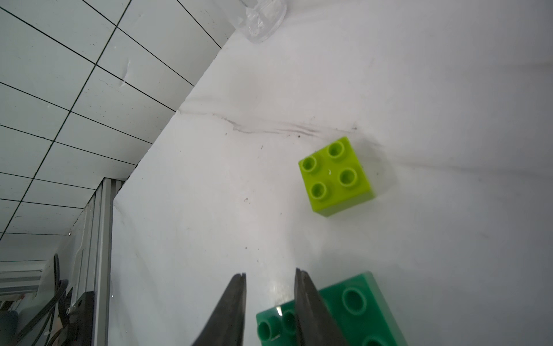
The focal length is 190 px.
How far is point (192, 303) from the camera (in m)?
0.164
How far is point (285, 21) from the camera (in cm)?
20.7
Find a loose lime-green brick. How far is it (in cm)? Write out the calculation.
Pixel: (336, 176)
Opposite edges: (306, 189), (361, 166)
Apparent size = sqrt((361 - 306)**2 + (189 - 166)**2) = 60 px
True size ~ 3.0 cm
Distance from the camera = focal length * true size / apparent size = 190 * 3.0 / 60 = 9.5 cm
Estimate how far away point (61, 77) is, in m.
0.275
